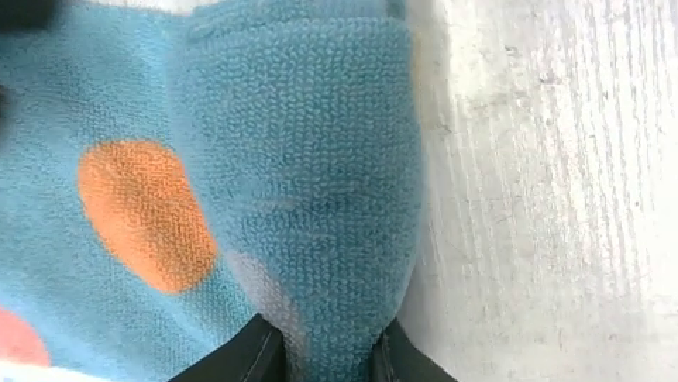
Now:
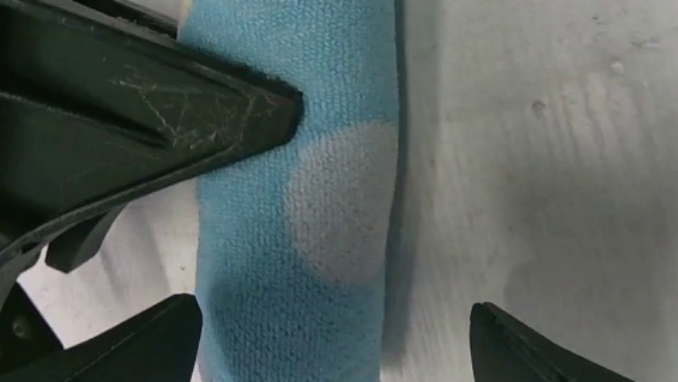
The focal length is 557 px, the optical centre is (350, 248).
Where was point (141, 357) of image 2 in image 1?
on the gripper
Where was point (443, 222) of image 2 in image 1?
hidden
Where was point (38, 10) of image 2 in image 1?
moved
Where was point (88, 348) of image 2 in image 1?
on the gripper
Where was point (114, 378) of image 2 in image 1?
on the gripper
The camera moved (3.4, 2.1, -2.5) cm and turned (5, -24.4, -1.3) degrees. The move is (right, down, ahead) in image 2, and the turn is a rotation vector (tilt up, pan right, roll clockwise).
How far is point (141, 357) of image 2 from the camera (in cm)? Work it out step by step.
In image 1: it moves with the camera, so can't triangulate
Depth by eye: about 11.2 cm
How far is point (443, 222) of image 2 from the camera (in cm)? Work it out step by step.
In image 1: hidden, so can't triangulate
Depth by eye: about 17.1 cm
